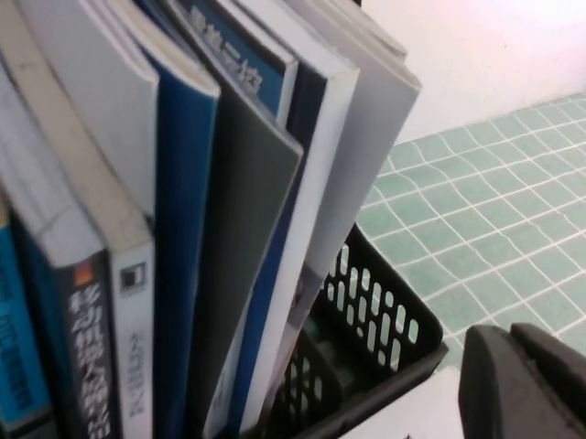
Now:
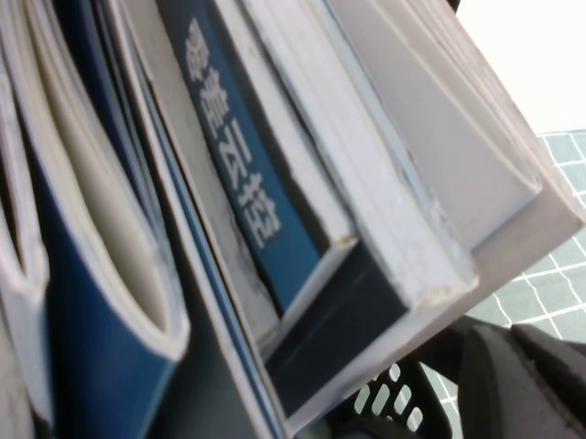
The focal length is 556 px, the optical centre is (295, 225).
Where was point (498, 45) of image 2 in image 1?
[425, 48]
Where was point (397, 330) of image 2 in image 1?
[328, 110]
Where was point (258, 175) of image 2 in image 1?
[245, 61]
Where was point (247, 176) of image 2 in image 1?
[238, 69]
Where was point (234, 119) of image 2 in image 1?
[226, 42]
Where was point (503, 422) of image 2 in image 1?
on the gripper
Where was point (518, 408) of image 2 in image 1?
on the gripper
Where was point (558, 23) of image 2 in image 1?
[470, 19]
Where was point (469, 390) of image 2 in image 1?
on the gripper
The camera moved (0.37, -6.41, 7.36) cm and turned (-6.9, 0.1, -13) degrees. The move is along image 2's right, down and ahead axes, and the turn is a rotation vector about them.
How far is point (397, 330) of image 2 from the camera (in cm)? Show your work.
In image 1: (328, 110)
Lens distortion: small
Without the rotation = (328, 110) rotated by (6.9, -0.1, 13) degrees = (362, 49)
Parallax in y = 49 − 330 = -281 px
Pixels from centre = 49 − 225 = -176 px
Depth = (focal length × move down − pixels from centre × move ahead) / parallax = (556 × (-6.41) − (-176) × 7.36) / (-281) = (-3563.96 − (-1295.36)) / (-281) = -2268.6 / (-281) = 8.1 cm
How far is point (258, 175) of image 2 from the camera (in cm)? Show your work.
In image 1: (245, 61)
Lens distortion: small
Without the rotation = (245, 61) rotated by (6.9, -0.1, 13) degrees = (289, -22)
Parallax in y = -22 − 175 = -197 px
Pixels from centre = -22 − 225 = -247 px
Depth = (focal length × move down − pixels from centre × move ahead) / parallax = (556 × (-6.41) − (-247) × 7.36) / (-197) = (-3563.96 − (-1817.92)) / (-197) = -1746.04 / (-197) = 8.9 cm
